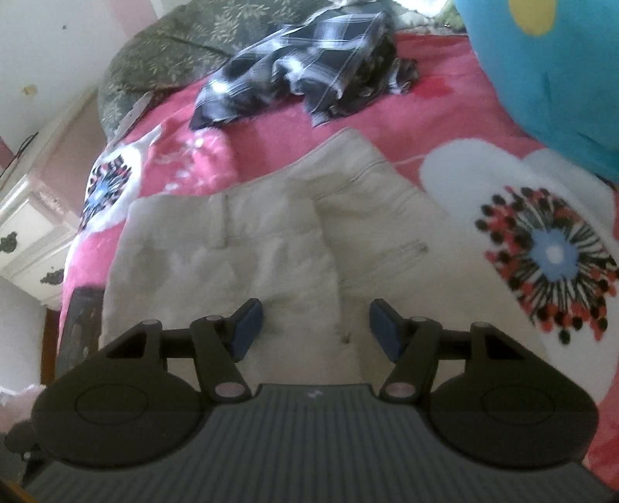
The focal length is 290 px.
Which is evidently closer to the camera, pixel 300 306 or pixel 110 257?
pixel 300 306

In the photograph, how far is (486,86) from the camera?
24.5 centimetres

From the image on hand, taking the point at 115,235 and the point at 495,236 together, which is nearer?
the point at 495,236

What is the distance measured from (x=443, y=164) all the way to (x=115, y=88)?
0.478m

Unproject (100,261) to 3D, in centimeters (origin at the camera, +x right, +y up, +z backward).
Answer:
(-21.6, -1.9, -23.4)

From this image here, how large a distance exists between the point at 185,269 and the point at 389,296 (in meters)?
0.119

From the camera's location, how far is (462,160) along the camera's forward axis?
21.0 cm

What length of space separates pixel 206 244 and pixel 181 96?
327 millimetres

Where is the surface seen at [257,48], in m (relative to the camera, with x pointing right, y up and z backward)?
(-0.067, 0.227, -0.278)

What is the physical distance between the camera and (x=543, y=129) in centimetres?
18.0

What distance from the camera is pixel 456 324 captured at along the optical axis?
0.131 meters

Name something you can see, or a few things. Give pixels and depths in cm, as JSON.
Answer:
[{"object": "beige trousers", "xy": [279, 248], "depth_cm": 16.6}, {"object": "pink floral bed", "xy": [271, 128], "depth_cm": 28.2}]

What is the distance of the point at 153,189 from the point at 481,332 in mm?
299

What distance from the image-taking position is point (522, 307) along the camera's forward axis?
14.6cm

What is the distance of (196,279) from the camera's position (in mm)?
159

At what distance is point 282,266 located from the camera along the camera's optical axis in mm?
161

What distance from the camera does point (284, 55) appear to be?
0.261 meters

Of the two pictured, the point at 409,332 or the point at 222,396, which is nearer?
the point at 222,396
